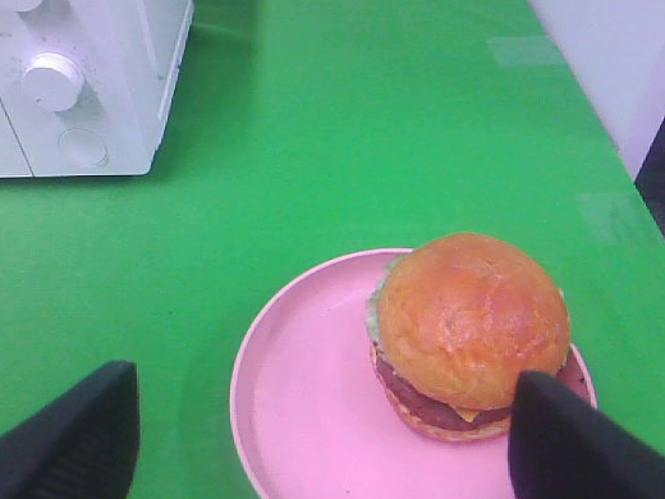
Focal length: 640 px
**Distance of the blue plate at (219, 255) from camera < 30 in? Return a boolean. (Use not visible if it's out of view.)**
not visible

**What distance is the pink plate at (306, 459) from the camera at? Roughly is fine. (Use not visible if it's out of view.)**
14 in

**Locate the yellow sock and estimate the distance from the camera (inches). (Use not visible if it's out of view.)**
not visible

